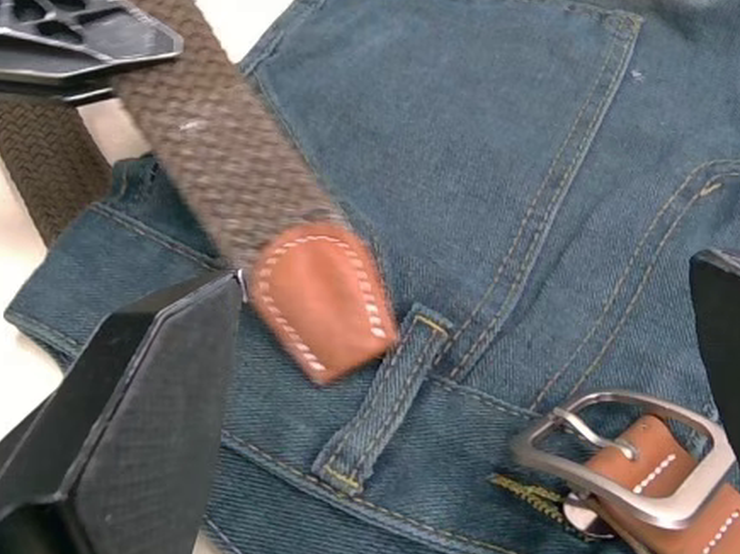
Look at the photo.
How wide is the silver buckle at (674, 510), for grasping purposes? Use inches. 1.7 in
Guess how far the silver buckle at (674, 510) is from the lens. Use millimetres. 147 mm
